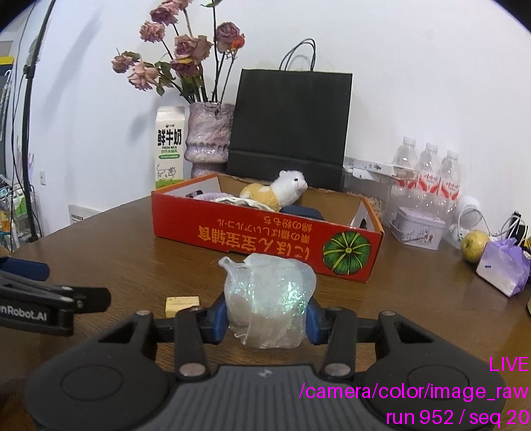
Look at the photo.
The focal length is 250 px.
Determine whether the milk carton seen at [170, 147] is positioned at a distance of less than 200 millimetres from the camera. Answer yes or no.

No.

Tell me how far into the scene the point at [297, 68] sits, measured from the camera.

520 millimetres.

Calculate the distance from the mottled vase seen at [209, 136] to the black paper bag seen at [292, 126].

192 millimetres.

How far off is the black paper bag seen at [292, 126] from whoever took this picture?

476 millimetres.

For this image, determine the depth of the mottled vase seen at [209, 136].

523 millimetres.

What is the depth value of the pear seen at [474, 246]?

369 millimetres.

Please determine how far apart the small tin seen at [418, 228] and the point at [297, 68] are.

485 millimetres.

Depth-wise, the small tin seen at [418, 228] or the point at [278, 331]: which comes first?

The point at [278, 331].

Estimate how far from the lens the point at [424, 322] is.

228 millimetres.

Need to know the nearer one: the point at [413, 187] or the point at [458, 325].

The point at [458, 325].

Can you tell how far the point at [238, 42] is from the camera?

342 millimetres.

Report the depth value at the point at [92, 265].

267 millimetres.

